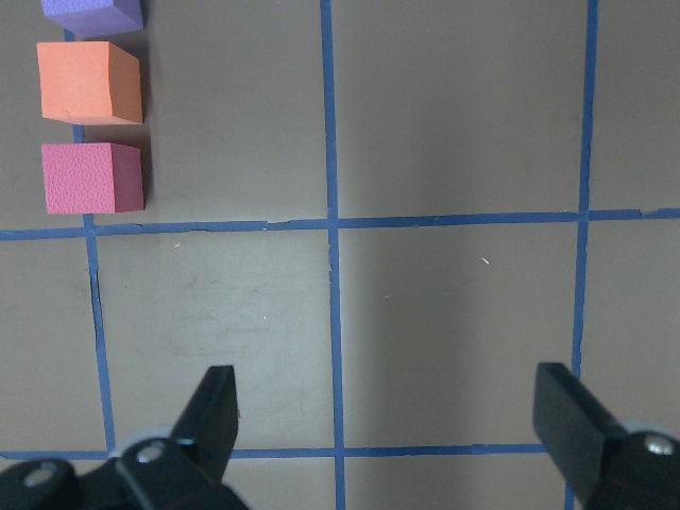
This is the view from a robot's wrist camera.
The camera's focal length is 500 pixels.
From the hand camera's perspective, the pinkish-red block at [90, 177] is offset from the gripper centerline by 1.9 inches up.
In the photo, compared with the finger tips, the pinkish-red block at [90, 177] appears higher.
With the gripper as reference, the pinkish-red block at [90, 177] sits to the left.
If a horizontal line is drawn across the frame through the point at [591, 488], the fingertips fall above it.
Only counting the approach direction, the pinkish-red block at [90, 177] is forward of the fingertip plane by 10.7 inches.
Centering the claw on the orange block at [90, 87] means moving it 9.1 inches to the left and 4.8 inches up.
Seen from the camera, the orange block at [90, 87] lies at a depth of 16.2 inches.
